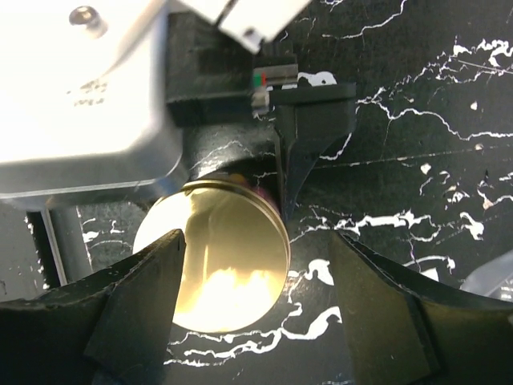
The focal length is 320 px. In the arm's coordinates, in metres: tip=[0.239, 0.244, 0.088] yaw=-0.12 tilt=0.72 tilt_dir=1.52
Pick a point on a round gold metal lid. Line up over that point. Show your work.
Round gold metal lid: at (237, 249)
Where the gripper would land: (257, 231)
Error right in the image ≈ -0.011 m
Error up in the image ≈ -0.009 m
Image right, in the arm's axes = (cos(yaw), sin(yaw)) = (cos(-0.12), sin(-0.12)) = (0.993, -0.120)
Image up, in the arm's axes = (-sin(yaw), cos(yaw)) = (0.120, 0.993)
Move = error right × image right + error up × image up = -0.011 × (0.993, -0.120) + (-0.009) × (0.120, 0.993) = (-0.012, -0.008) m
Goal = tip + move = (0.239, 0.244) + (-0.012, -0.008) = (0.227, 0.236) m
Distance to move = √((-0.012)² + (-0.008)²) = 0.014 m
Already lined up (within 0.02 m)? 0.014 < 0.02, so yes
